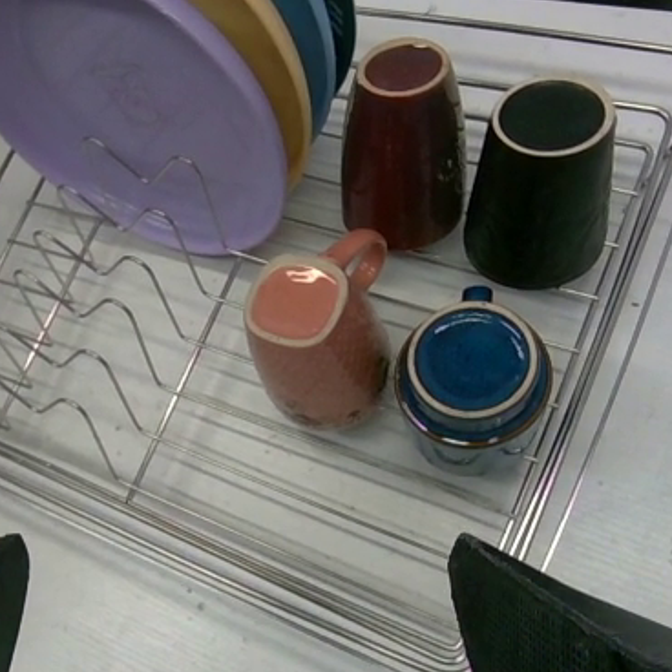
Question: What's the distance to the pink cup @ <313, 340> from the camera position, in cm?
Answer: About 30.0 centimetres from the camera.

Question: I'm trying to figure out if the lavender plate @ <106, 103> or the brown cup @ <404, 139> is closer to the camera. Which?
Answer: Going with the brown cup.

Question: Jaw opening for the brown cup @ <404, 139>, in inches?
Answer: About 2.3 inches across.

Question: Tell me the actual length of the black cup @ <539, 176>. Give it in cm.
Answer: Roughly 9.6 centimetres.

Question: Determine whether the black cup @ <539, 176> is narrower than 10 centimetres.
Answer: yes

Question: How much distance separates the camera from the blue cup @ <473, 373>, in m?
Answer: I'd estimate 0.286 metres.

